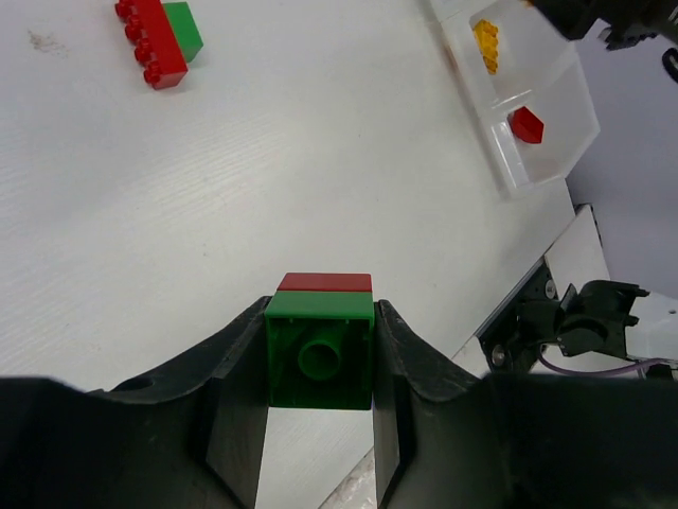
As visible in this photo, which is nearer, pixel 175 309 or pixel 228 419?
pixel 228 419

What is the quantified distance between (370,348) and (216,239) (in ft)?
0.797

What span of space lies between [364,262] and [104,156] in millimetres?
250

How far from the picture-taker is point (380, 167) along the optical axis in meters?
0.445

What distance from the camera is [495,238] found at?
562 mm

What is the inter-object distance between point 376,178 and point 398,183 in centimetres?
3.3

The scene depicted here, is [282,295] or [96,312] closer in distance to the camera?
[282,295]

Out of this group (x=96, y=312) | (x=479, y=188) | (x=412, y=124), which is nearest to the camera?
(x=96, y=312)

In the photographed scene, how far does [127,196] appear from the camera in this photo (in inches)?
11.76

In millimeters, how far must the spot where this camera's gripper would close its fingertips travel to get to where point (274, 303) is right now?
26

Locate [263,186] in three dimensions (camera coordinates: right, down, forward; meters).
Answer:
(-0.063, -0.065, 0.363)

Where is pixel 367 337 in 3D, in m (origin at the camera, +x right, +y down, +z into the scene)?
(0.010, 0.023, 0.123)

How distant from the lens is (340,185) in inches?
16.22

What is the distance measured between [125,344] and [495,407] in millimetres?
310

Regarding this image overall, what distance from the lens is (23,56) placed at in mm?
265

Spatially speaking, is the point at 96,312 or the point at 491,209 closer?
the point at 96,312

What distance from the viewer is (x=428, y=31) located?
0.494m

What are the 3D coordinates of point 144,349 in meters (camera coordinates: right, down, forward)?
(-0.140, 0.065, 0.303)

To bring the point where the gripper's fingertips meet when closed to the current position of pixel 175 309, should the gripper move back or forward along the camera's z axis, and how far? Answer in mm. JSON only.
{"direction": "forward", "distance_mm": 168}

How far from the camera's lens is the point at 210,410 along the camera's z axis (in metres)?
0.075

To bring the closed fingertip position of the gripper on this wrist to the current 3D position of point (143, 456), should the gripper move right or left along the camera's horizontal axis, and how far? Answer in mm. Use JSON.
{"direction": "left", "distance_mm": 20}

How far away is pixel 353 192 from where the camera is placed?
1.381ft

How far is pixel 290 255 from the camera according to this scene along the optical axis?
377 mm

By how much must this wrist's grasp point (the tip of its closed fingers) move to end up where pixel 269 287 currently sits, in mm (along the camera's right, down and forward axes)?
(-52, 7, 215)

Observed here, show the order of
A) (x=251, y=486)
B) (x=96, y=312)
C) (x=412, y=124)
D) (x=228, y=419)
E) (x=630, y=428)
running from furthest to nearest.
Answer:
(x=412, y=124), (x=96, y=312), (x=251, y=486), (x=228, y=419), (x=630, y=428)

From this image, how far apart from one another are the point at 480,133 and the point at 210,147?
1.213 feet

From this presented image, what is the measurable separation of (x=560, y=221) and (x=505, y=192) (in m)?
0.162
